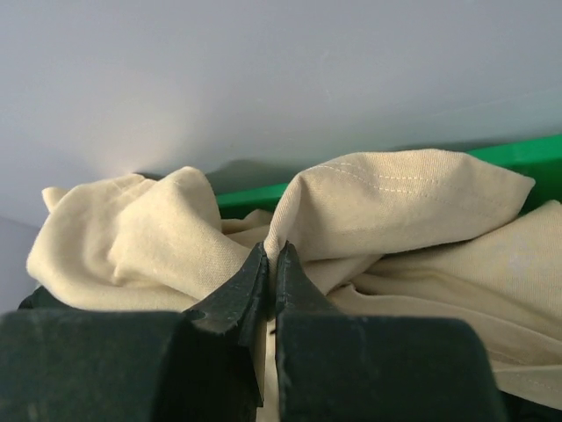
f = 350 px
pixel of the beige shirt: (395, 188)
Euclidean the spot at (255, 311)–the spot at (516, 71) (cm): 12.3
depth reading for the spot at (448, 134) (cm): 16.3
